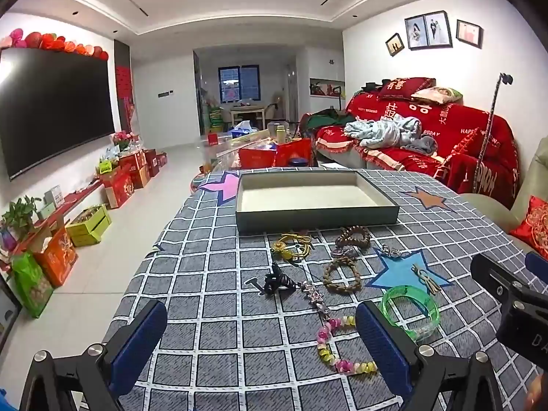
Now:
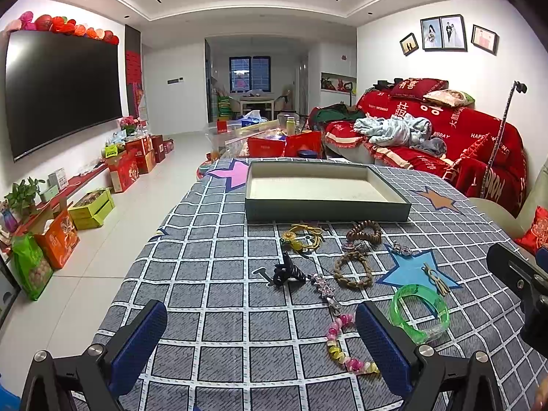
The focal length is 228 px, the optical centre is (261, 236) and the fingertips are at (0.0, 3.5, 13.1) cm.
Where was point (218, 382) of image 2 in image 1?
[215, 387]
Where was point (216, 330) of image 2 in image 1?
[212, 339]
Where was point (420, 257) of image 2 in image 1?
[409, 258]
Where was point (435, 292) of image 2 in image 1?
[425, 292]
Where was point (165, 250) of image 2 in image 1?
[161, 265]
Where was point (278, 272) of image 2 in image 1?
[269, 281]
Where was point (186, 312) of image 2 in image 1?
[183, 323]
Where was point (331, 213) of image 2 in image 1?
[320, 221]
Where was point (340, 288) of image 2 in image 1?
[329, 294]
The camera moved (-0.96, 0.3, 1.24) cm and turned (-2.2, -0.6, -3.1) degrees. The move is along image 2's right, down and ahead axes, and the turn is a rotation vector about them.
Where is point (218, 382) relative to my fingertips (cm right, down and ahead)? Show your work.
In image 1: (215, 387)
Lens distortion: too large to triangulate
Depth by eye ≈ 15.2 cm
Right of the camera ≈ -3.4 cm
Down from the camera ≈ 11.6 cm
Offset = (right, down, depth) − fingertips = (-3.4, 11.6, 15.2) − (0.0, 3.5, 13.1) = (-3.4, 8.1, 2.1) cm
Between the fingers? no
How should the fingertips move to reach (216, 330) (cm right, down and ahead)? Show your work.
In image 1: (212, 339)
Lens distortion: small
With the camera's turn undone = (212, 339) rotated by (2.2, 0.6, 3.1) degrees = (210, 326)
Disparity in x = 210 − 216 = -6 px, too small to triangulate
Depth by eye ≈ 19.4 cm
Right of the camera ≈ -4.1 cm
Down from the camera ≈ 8.6 cm
Offset = (right, down, depth) − fingertips = (-4.1, 8.6, 19.4) − (0.0, 3.5, 13.1) = (-4.1, 5.1, 6.3) cm
Between the fingers? no
